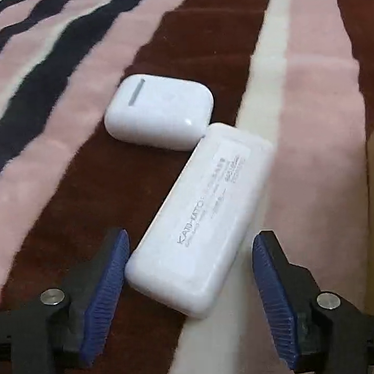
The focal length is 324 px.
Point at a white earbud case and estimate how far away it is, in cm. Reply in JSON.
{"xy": [160, 112], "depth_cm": 15.5}
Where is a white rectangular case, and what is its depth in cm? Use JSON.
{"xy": [202, 217], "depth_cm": 11.9}
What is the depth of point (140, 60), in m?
0.202
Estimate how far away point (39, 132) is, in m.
0.164
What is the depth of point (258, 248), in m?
0.109
